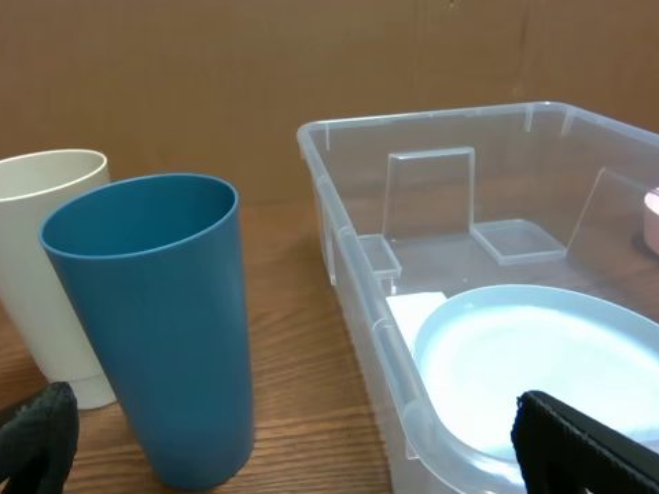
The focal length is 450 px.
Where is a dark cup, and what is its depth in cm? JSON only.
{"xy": [158, 314], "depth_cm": 18.6}
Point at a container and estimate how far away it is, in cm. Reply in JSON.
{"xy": [477, 198], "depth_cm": 48.7}
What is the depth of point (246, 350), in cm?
24.4
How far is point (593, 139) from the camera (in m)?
0.411
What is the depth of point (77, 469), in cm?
27.8
